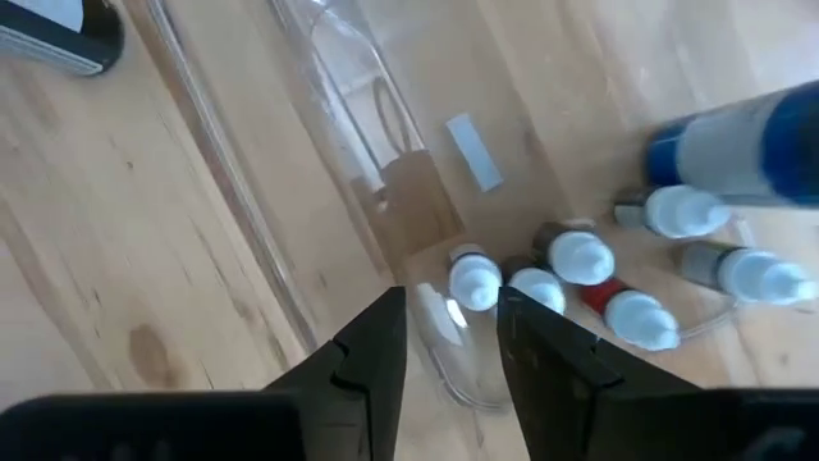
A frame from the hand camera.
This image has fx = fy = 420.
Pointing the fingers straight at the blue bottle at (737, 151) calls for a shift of 8.6 cm right and 3.5 cm up.
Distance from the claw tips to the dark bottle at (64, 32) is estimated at 16.6 cm.
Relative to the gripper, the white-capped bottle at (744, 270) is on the right.
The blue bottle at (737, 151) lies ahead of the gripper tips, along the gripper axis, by 2.8 cm.
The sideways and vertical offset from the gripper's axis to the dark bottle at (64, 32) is 13.6 cm left and 7.0 cm up.
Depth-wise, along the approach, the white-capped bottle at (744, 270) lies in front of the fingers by 3.8 cm.
